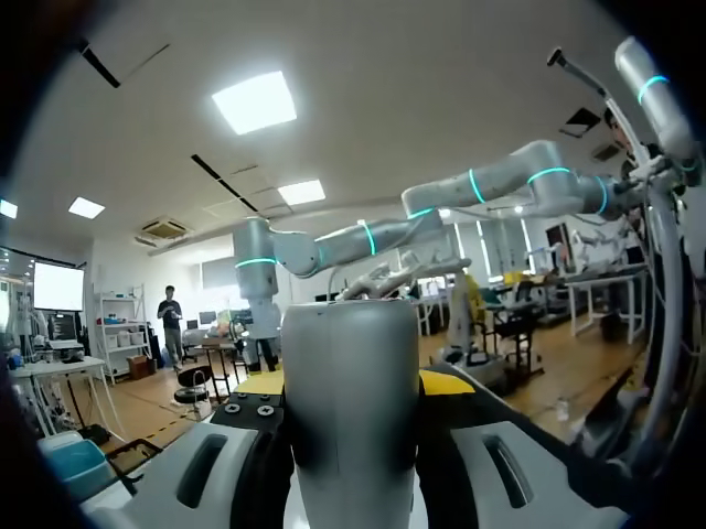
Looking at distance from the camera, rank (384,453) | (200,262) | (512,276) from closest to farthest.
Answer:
(384,453), (512,276), (200,262)

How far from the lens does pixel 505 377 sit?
160.9 centimetres

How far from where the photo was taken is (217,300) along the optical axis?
4.462m

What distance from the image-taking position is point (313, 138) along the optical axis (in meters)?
2.091

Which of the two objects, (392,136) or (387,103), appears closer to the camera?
(387,103)

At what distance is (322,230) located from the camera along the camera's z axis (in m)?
4.685

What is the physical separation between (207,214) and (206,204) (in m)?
0.393

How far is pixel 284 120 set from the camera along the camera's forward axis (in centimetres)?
166.9

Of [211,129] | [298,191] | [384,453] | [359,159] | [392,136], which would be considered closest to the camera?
[384,453]

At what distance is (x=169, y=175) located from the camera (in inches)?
73.28

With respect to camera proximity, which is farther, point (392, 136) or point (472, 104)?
point (392, 136)

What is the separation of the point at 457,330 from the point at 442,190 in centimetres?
183.4

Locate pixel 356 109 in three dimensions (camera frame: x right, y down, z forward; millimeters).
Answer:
(-14, -1491, 1758)

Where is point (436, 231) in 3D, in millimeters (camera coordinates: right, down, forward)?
(225, -117, 642)

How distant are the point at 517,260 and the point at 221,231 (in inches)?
232.07

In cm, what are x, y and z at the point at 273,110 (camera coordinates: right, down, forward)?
(-71.1, -135.2, 150.9)

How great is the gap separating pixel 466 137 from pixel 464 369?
2.515 metres

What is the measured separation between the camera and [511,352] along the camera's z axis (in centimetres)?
219.4

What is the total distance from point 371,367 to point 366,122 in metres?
2.434

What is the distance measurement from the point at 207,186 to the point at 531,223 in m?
5.852

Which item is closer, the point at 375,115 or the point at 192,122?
the point at 192,122

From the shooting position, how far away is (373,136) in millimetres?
2202

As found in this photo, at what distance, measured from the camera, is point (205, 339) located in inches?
71.27
